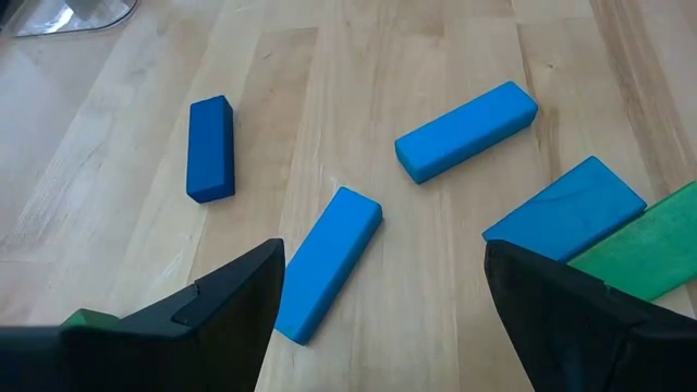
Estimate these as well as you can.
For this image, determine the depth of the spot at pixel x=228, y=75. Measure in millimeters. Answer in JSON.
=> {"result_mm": 265}
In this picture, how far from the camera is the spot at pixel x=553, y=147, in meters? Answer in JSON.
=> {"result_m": 0.189}
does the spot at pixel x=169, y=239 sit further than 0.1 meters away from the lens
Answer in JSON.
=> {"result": true}
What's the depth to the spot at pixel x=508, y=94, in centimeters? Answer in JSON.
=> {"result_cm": 19.2}
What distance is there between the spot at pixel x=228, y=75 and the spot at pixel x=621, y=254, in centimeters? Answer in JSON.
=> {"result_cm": 26.5}
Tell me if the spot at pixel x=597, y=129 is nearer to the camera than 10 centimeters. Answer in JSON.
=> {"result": false}
